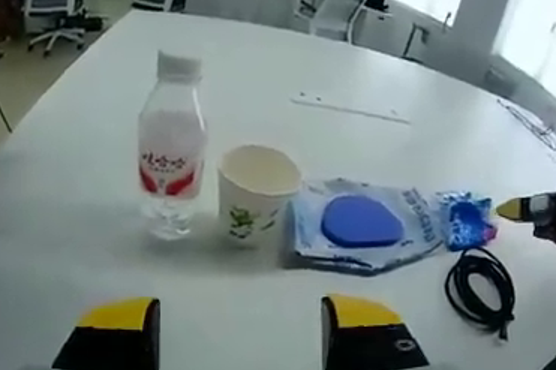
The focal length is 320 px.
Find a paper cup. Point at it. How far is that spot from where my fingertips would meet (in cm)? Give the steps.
Where the fingertips would meet: at (234, 284), depth: about 12.4 cm
Paper cup: at (255, 196), depth: about 25.5 cm
Ahead = object depth - fingertip depth = 25.5 - 12.4 = 13.1 cm
Right of the fingertips: about 1.4 cm
Down from the fingertips: about -2.2 cm
Distance = sqrt(ahead^2 + right^2 + down^2) = sqrt(13.1^2 + 1.4^2 + (-2.2)^2) = 13.4 cm
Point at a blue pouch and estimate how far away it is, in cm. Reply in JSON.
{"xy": [466, 217], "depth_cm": 36.8}
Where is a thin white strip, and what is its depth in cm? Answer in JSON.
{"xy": [348, 111], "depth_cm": 60.4}
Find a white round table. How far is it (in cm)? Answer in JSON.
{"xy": [53, 255], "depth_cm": 24.6}
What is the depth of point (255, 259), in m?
0.29
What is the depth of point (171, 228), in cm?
28.3
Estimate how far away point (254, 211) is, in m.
0.27
